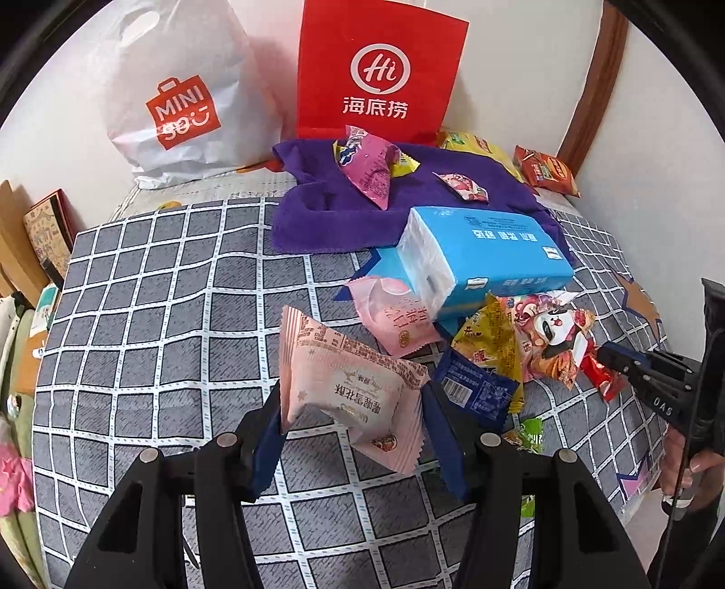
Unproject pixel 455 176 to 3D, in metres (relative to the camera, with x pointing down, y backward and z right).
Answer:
(-0.198, -0.345, 0.139)

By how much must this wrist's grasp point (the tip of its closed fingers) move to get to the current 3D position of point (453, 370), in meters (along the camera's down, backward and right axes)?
(-0.001, -0.031, 0.059)

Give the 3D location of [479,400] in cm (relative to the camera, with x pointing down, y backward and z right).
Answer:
(5.2, -15.2, 7.4)

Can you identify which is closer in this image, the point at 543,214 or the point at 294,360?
the point at 294,360

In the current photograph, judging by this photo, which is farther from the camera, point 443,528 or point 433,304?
point 433,304

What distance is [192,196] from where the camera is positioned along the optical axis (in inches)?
11.46

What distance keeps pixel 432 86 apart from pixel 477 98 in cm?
20.7

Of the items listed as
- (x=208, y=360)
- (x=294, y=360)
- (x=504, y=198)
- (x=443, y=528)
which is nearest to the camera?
(x=294, y=360)

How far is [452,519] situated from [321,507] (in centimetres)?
8.3

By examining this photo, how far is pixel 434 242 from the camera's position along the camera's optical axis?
195 mm

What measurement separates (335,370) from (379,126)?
1.303 feet

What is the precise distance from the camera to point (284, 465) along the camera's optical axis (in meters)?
0.144

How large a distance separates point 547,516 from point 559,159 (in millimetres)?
849

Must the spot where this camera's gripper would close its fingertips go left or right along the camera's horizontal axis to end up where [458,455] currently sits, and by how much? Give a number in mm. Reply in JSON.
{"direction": "right", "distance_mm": 29}

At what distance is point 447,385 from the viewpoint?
0.163 metres

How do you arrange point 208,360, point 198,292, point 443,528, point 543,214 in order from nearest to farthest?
point 443,528 → point 208,360 → point 198,292 → point 543,214

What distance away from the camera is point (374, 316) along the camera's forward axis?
198mm

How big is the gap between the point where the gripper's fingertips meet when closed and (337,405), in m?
0.038

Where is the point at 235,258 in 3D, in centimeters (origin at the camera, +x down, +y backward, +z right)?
(-5.0, -22.6, -10.7)

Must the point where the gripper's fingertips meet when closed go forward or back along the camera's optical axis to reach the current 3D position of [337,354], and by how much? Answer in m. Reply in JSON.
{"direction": "back", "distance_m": 0.029}

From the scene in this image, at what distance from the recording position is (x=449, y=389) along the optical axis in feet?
0.532

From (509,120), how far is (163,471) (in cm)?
74.2

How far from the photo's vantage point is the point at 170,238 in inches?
9.18

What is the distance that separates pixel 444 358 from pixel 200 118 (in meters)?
0.381

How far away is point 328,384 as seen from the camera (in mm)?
95

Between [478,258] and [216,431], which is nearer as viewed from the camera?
[216,431]

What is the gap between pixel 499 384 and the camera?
153mm
